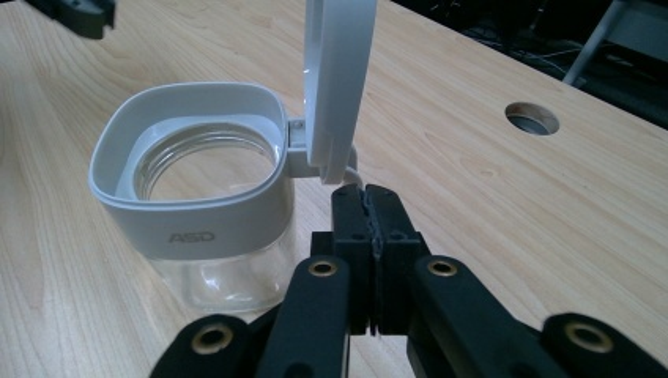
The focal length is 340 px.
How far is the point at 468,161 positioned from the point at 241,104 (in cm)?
19.4

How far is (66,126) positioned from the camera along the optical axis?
0.289 meters

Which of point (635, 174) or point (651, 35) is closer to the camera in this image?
point (635, 174)

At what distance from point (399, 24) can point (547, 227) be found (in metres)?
0.312

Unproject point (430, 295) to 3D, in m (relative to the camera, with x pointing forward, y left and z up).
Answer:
(0.062, -0.018, -0.019)

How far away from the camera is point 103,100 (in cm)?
31.4

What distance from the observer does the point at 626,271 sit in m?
0.222

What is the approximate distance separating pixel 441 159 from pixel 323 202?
10.7cm

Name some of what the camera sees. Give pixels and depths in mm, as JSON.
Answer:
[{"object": "lid", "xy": [339, 81], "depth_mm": 86}]

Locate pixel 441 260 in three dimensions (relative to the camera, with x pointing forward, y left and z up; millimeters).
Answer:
(71, -23, -15)

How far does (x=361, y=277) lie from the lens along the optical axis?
0.263 feet

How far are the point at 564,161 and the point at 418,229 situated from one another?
15.2cm

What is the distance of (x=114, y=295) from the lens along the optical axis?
19.8 cm

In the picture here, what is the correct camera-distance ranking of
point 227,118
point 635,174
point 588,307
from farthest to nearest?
1. point 635,174
2. point 588,307
3. point 227,118

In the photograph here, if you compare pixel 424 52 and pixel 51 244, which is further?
pixel 424 52

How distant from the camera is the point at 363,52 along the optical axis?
8.1 centimetres

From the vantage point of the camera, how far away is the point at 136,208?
115 mm

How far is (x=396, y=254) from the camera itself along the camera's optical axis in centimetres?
7.8
